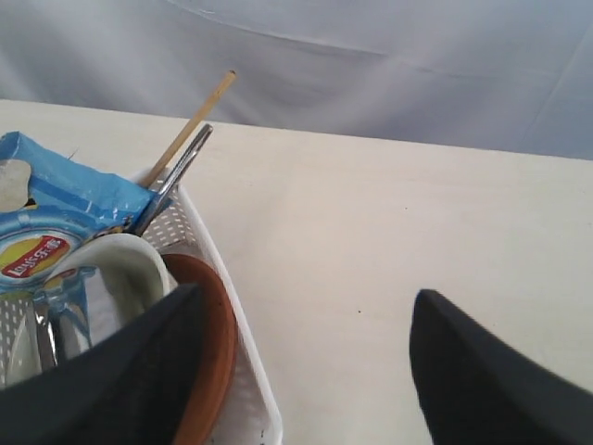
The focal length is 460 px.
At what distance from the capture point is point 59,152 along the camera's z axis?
0.487 metres

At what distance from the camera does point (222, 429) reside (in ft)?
0.997

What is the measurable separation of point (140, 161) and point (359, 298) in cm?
26.3

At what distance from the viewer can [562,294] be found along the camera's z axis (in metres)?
0.328

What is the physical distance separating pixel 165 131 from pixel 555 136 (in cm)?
54.0

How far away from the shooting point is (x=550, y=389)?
0.238 ft

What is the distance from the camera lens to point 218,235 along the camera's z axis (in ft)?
1.308

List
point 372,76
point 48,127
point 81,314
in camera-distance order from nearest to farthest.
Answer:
point 81,314, point 48,127, point 372,76

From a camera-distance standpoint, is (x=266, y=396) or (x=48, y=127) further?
(x=48, y=127)

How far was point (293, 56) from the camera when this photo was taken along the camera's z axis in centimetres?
73.3

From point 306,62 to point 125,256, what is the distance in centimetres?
52.7

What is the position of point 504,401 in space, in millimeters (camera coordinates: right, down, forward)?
(32, 30, 71)

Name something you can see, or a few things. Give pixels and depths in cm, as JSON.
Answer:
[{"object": "chopstick", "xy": [195, 124], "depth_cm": 31.5}]

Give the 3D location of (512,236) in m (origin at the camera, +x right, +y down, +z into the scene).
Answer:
(0.169, 0.025, 0.359)

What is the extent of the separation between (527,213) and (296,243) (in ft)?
0.614

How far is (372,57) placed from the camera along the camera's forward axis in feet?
2.248

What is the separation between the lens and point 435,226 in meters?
0.374

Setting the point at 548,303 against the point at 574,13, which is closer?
the point at 548,303
